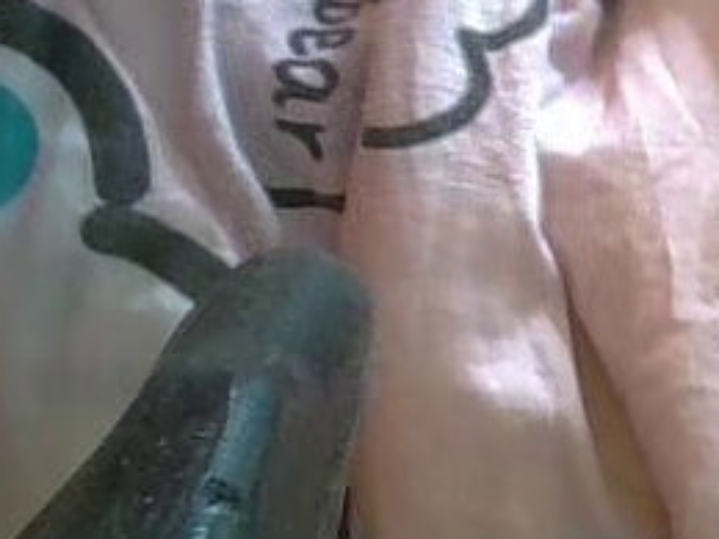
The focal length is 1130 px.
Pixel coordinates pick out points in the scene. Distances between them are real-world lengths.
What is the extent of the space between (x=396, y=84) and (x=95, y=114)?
0.057 m

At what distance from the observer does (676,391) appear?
21.1cm

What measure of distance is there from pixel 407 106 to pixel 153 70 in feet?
0.159

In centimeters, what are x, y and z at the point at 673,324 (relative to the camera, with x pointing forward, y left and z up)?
(21.3, -6.1, -1.1)

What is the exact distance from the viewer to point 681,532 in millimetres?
209

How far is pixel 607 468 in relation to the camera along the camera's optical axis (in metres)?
0.217

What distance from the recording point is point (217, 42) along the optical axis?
0.223 meters

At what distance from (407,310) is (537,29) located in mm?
65

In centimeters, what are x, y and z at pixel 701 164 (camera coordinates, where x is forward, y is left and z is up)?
(22.1, -6.9, 2.1)

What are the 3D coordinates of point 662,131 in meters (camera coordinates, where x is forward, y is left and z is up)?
(0.225, -0.062, 0.029)

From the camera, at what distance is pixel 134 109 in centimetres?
22.1

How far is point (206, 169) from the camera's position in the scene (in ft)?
0.734

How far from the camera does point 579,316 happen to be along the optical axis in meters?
0.221

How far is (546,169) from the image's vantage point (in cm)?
22.4

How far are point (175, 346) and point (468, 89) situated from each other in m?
0.147

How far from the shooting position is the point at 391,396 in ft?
0.730

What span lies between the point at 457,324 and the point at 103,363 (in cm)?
7.1
